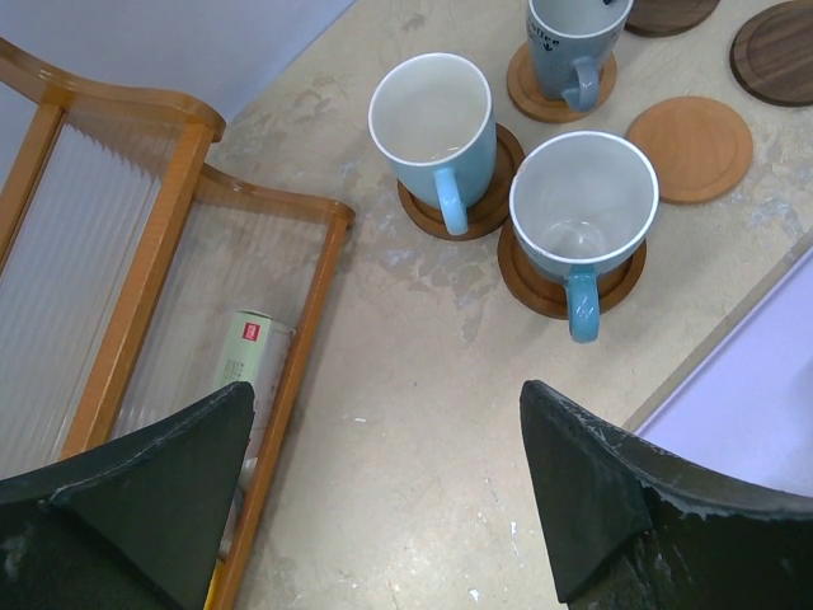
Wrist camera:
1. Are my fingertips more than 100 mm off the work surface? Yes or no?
Yes.
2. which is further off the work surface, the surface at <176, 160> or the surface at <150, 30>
surface at <176, 160>
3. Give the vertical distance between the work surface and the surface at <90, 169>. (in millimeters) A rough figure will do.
144
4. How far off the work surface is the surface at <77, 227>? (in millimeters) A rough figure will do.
147
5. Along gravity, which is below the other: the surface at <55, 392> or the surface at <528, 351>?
surface at <528, 351>
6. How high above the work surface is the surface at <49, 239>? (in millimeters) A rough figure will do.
152
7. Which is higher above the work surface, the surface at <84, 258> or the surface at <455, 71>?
surface at <84, 258>
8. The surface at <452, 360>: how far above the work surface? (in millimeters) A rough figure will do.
0
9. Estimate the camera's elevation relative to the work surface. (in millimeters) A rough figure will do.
387
